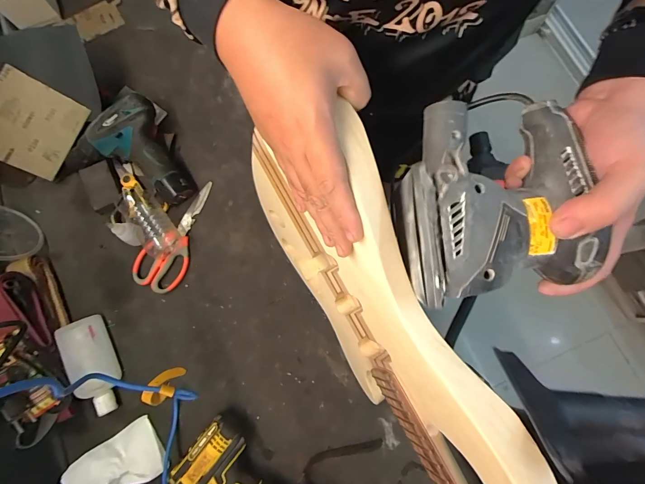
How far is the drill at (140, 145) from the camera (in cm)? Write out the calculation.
Edges: (106, 108), (190, 197)
Real size ≈ 20.7 cm
Apparent size = √((190 − 106)² + (197 − 108)²) = 122 px
Focal length ≈ 320 px
Depth = focal length × real size ÷ apparent size = 320 × 20.7 ÷ 122 = 54.3 cm
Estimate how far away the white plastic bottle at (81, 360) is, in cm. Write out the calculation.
Edges: (76, 320), (110, 413)
Real size ≈ 14.9 cm
Apparent size = √((110 − 76)² + (413 − 320)²) = 99 px
Depth = focal length × real size ÷ apparent size = 320 × 14.9 ÷ 99 = 48.2 cm
